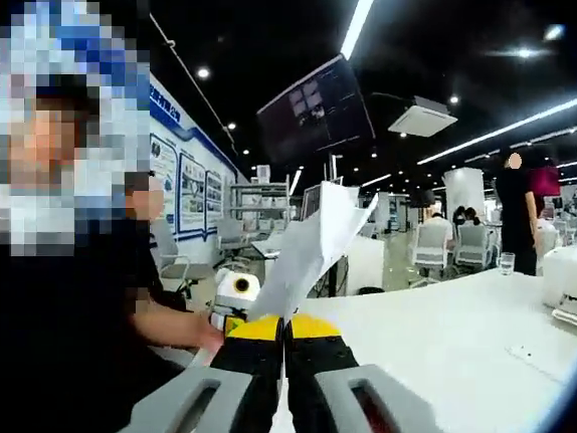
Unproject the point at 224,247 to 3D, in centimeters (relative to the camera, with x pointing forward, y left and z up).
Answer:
(396.9, 124.2, -60.6)

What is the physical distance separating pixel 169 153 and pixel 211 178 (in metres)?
1.416

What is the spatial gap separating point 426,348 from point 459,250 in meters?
2.685

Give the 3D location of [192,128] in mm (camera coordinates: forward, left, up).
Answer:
(2901, 1510, 1411)

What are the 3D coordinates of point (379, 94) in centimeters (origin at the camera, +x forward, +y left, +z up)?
(250.2, -132.7, 176.8)

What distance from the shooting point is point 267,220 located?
197.38 inches

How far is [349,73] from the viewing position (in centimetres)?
60.6

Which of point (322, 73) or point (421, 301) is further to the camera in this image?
point (322, 73)

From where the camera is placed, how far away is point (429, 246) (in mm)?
2212

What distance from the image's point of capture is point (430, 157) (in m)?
4.139

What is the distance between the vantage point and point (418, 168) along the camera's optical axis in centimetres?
473.2

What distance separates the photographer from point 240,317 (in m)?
0.295

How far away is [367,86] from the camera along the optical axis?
2459mm

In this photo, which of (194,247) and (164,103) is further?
(194,247)

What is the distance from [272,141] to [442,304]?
0.992 metres

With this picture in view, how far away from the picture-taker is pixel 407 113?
2.422 meters

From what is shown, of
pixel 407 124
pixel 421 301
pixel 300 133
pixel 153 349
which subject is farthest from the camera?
pixel 407 124

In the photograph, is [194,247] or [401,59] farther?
[194,247]

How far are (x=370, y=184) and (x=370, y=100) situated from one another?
7.981 ft

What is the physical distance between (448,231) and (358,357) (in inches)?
100.62

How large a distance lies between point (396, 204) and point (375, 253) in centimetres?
301.6

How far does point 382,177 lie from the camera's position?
4774 mm

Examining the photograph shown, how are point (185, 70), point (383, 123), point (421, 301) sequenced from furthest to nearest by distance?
point (383, 123) → point (185, 70) → point (421, 301)
